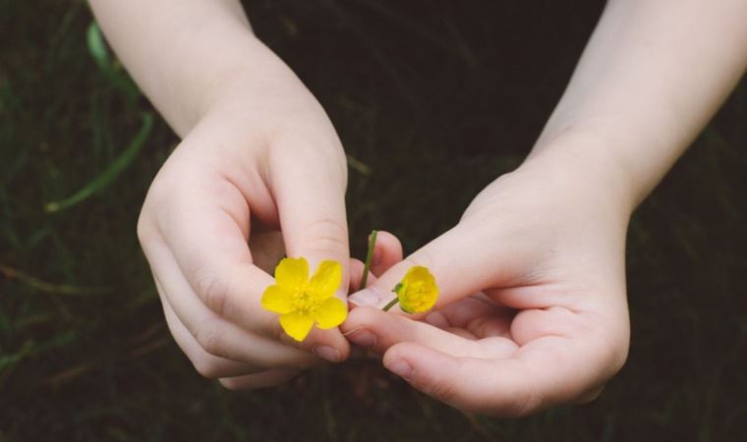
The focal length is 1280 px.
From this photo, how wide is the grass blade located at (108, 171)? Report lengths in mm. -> ~7 mm.
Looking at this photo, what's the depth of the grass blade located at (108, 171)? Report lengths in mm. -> ~659 mm.
